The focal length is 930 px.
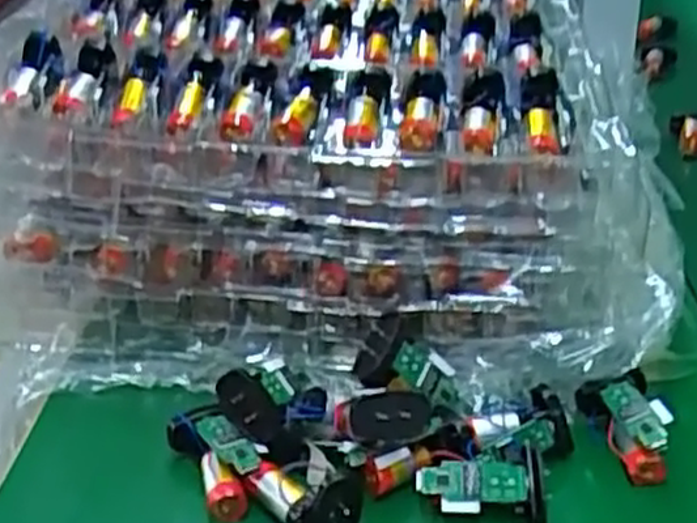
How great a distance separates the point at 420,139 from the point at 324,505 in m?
0.17

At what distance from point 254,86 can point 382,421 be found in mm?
174

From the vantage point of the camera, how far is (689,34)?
3.199 ft

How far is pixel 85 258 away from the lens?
462 millimetres

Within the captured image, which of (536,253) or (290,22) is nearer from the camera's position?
(536,253)

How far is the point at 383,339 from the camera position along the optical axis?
15.85 inches

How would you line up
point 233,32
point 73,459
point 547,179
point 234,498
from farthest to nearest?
point 233,32 > point 73,459 > point 547,179 > point 234,498

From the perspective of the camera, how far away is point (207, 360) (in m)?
0.45

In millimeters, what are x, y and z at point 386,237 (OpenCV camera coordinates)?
(17, -11, 410)

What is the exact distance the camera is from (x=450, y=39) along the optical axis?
53.0 centimetres

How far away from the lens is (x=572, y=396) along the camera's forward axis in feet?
1.42

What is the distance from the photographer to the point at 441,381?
416 mm

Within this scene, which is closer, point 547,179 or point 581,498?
point 547,179

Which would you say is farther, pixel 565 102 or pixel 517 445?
pixel 565 102

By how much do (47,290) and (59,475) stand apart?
0.09 m

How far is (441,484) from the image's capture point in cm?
37.4

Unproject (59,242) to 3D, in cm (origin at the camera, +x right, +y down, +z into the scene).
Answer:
(-14.4, -0.9, 45.6)

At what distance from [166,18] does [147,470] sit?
263 mm

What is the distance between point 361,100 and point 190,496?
8.43 inches

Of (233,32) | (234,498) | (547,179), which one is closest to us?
(234,498)

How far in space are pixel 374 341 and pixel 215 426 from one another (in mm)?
79

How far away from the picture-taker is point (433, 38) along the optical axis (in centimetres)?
52.5

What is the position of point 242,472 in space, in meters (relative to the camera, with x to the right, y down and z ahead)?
(-0.044, 0.087, 0.378)
